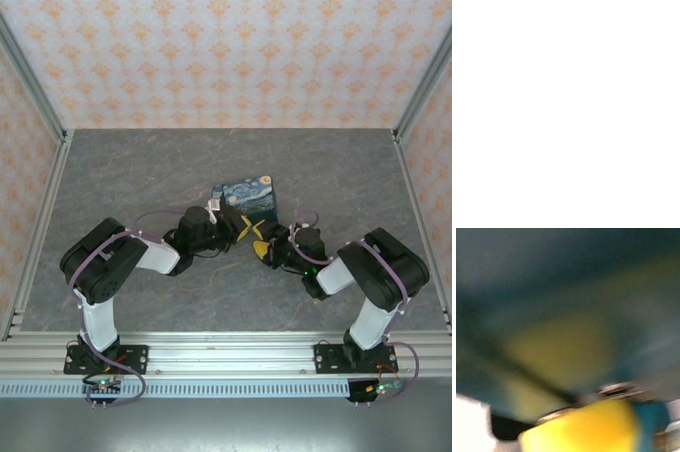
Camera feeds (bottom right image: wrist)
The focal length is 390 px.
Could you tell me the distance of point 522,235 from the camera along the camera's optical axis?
0.187ft

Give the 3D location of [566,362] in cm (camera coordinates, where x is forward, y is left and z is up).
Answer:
(8.9, 0.0, -0.5)

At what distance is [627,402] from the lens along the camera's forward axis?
0.388 ft

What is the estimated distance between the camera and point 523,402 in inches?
4.34

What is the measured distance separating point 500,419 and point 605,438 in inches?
3.73

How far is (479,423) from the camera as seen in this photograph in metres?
0.775

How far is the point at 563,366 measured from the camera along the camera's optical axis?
9.0 centimetres

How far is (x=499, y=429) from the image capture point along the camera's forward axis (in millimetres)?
195

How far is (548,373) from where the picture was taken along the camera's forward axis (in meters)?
0.091

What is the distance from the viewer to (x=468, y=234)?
59 millimetres

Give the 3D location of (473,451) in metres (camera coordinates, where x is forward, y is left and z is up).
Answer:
(0.757, 0.186, -0.220)

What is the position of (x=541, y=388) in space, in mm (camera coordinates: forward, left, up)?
(101, 7, -13)

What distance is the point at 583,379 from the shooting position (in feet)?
0.349
